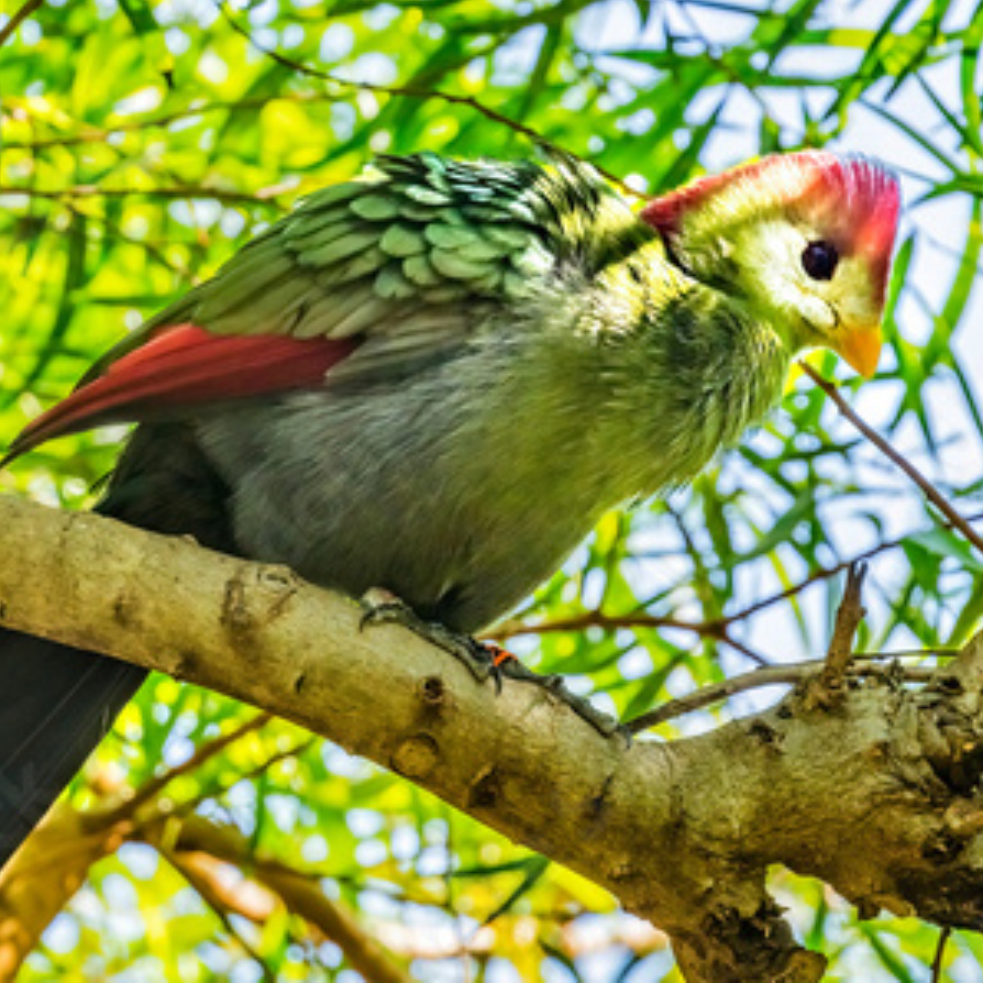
Looking at this photo, is the spot at [94, 578] or the spot at [344, 489] farther from where the picture was taken?
Answer:
the spot at [344, 489]
What depth does the camera see the thin twig at [766, 681] at? Answer in centimeters. Round it.
Answer:
85 cm
Please tell me the depth of the spot at [338, 651] as seen from the camera. Answer in centimeters. Round it.
Answer:
78 cm
